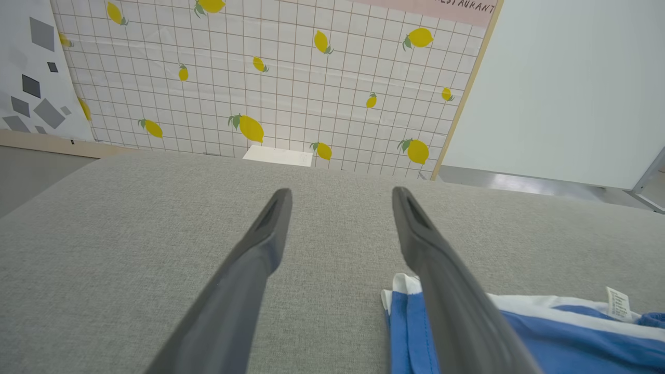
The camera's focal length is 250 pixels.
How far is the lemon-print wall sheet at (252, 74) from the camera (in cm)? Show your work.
Actual size ≈ 121.1 cm
Endpoints: (65, 54), (460, 98)
Apparent size = sqrt((460 - 65)^2 + (98 - 54)^2) = 397 px
Distance = focal length * actual size / apparent size = 250 * 121.1 / 397 = 76.3 cm
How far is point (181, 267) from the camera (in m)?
0.203
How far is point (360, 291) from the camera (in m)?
0.204
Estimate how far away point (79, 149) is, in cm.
88.5
